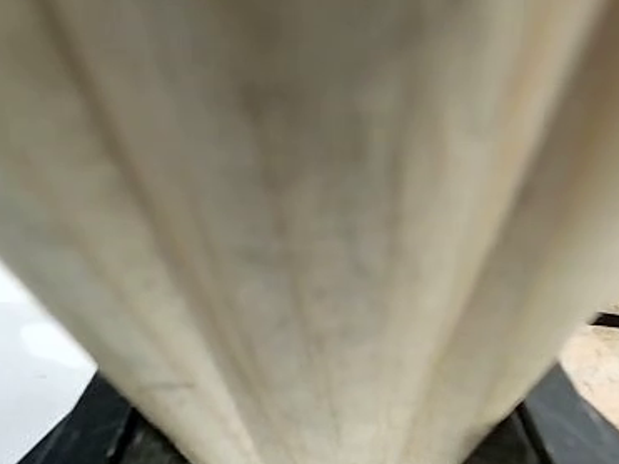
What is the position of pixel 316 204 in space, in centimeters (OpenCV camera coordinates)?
(0.1, -0.2, 4.4)

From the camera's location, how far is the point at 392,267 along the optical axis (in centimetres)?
4.7

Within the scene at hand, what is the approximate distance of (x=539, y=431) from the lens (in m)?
0.057

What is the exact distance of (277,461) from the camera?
0.066 metres

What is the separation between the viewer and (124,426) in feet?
0.201

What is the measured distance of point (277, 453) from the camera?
0.211 ft

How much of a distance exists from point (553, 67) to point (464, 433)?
1.79 inches

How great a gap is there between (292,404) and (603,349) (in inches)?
7.31

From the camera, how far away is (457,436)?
64mm

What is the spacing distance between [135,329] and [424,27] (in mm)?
40

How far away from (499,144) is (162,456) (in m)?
0.056

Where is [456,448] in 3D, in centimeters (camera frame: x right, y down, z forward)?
(2.0, 3.0, 6.6)

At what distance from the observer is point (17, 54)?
1.57 inches

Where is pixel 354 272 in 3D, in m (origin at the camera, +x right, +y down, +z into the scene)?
(0.004, 0.004, 0.048)

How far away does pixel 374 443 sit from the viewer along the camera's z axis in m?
0.062

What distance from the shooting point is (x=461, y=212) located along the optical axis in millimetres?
45
